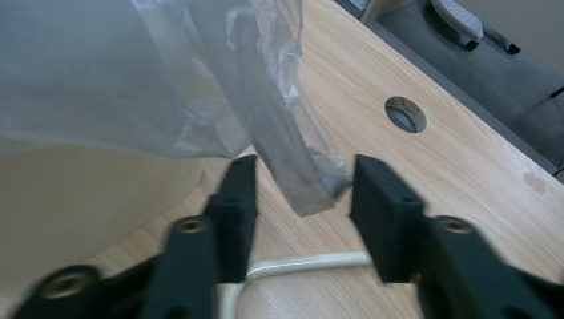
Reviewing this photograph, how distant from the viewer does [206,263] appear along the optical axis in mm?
56

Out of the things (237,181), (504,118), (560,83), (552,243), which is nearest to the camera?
(237,181)

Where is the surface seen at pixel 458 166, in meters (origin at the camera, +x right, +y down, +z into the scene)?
(0.179, 0.008, 0.290)

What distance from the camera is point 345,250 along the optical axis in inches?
8.51

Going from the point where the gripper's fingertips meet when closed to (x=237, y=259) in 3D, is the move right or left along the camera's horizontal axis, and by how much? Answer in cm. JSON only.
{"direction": "left", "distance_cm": 2.0}

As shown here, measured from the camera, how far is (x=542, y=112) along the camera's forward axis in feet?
4.851

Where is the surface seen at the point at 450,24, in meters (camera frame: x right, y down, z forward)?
(0.934, -0.746, 1.586)

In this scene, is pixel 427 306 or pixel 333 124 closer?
pixel 427 306

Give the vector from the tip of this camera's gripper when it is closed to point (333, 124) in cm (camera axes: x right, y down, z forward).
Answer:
(4.1, -4.0, 16.5)

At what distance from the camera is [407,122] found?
0.307m

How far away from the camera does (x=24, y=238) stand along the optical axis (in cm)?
13.0

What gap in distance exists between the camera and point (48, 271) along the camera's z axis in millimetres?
158

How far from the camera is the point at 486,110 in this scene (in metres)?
1.375

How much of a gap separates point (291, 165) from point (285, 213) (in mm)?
127

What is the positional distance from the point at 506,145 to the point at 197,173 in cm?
33.9

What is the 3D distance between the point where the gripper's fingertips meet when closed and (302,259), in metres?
0.101

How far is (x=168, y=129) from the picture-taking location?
0.287 feet

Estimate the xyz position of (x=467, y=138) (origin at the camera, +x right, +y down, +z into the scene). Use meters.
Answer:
(0.205, -0.022, 0.316)

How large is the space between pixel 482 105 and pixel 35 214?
1685 millimetres

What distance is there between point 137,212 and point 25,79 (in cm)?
12.7

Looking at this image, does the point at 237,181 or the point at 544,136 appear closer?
the point at 237,181

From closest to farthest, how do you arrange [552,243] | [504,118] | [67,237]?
[67,237], [552,243], [504,118]

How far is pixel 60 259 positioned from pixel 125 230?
0.113 ft

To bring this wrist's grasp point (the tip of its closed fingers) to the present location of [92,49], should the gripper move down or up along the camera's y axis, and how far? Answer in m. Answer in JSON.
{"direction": "up", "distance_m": 0.032}

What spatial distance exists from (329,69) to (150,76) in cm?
26.8

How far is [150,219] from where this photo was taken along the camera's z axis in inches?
7.58

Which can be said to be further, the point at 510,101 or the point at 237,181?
the point at 510,101
